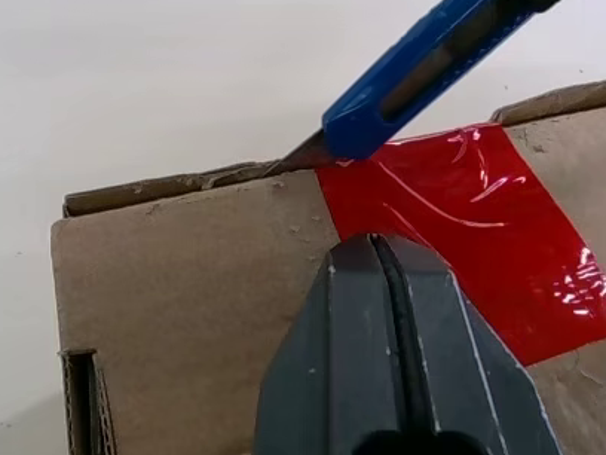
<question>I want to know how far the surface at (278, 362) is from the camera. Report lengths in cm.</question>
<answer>7.2</answer>
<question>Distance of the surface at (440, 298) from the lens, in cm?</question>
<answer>7.3</answer>
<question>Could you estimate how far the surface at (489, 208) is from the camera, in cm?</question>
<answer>11.5</answer>
